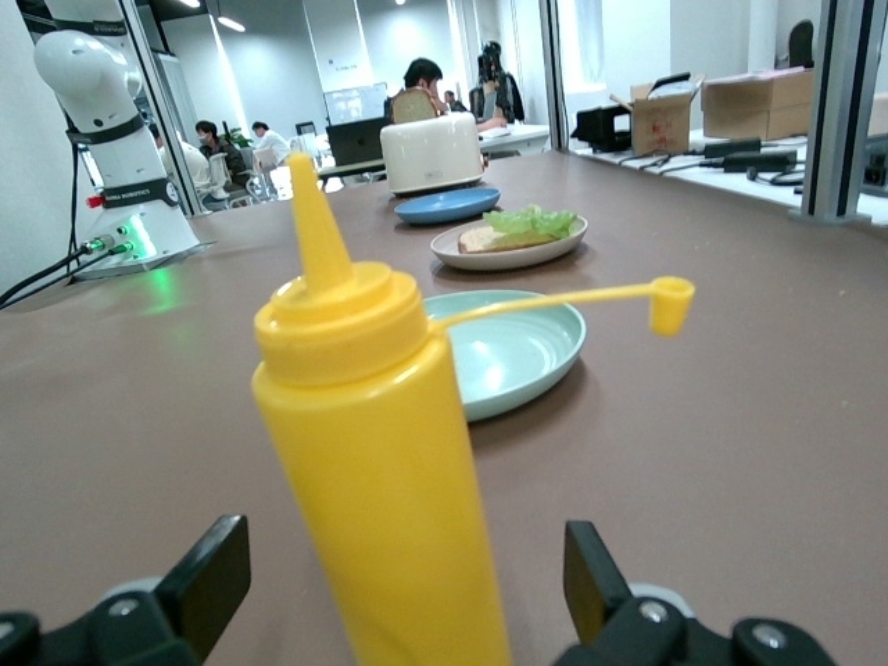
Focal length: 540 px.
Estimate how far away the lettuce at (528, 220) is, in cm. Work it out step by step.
True size ≈ 10.4 cm
Opposite edges: (483, 216), (571, 224)
Size in the image = √((571 − 483)² + (224 − 216)²) = 88 px
Distance from the camera = focal length × true size / size in the image = 540 × 10.4 / 88 = 63.8 cm
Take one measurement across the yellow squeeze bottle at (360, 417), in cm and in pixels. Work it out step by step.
True size ≈ 4.2 cm
Opposite edges: (271, 436), (458, 398)
Size in the image = √((458 − 271)² + (436 − 398)²) = 191 px
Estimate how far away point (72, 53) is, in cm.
84.7
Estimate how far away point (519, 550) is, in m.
0.23
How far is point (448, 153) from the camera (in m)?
1.25
